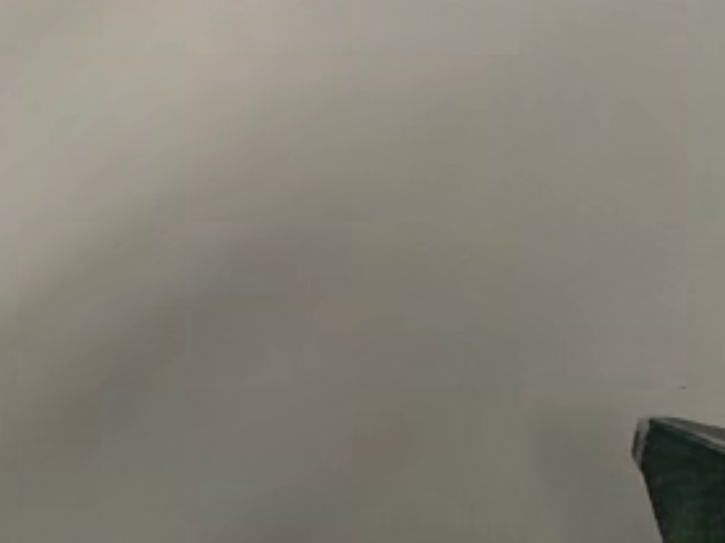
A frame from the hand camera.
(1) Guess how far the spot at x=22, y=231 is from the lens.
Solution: It's roughly 16.8 centimetres from the lens.
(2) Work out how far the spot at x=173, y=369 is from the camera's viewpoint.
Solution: About 14.4 centimetres from the camera.
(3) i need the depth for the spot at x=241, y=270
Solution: It's about 15.8 centimetres away.
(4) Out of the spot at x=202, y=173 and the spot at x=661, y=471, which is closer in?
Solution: The spot at x=661, y=471 is the nearer one.
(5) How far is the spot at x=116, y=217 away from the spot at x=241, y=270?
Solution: About 2.6 centimetres.
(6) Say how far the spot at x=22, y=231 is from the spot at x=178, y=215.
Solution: That's roughly 2.7 centimetres.
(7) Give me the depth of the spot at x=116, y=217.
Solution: Approximately 16.9 centimetres.
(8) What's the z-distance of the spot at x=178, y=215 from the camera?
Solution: Looks like 16.8 centimetres.
